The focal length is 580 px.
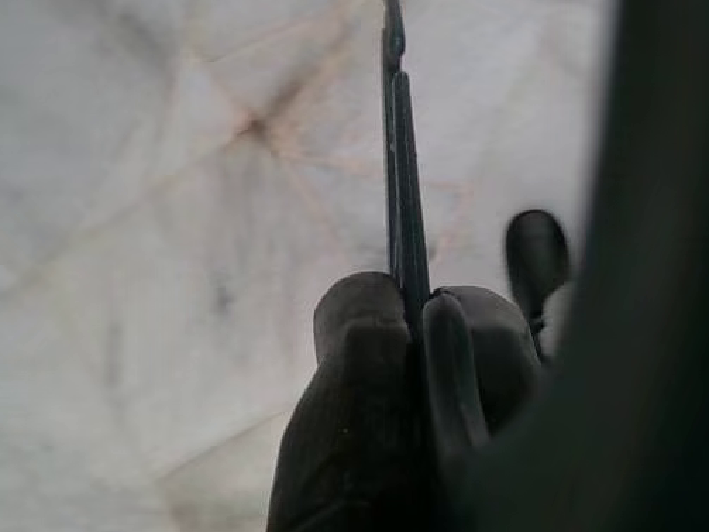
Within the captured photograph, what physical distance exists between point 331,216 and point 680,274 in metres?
0.613

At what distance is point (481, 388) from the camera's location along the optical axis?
82 mm

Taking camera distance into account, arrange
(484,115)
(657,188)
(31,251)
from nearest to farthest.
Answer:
(657,188), (484,115), (31,251)

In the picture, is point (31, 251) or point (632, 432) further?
point (31, 251)

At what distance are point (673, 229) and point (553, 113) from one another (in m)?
0.594

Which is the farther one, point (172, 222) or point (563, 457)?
point (172, 222)

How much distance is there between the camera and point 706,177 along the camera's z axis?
79mm

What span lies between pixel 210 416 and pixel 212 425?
0.011m

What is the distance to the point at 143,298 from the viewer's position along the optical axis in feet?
2.444

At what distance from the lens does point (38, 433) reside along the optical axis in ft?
2.674

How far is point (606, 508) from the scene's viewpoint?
63mm

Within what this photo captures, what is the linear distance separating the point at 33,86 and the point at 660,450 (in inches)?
36.82

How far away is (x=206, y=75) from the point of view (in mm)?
696

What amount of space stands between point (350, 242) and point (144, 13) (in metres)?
0.401

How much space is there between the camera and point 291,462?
0.222 ft

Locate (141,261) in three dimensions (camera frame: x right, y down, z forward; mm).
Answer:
(-274, -6, 743)

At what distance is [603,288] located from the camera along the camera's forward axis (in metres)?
0.080

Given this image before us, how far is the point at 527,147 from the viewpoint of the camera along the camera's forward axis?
0.628m

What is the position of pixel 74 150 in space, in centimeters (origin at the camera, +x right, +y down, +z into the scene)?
(-38.2, -15.7, 77.9)

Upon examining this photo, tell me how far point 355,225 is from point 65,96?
1.499 ft

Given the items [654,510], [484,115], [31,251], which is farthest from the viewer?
[31,251]

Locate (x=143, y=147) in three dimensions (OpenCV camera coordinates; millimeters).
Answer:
(-271, -152, 733)
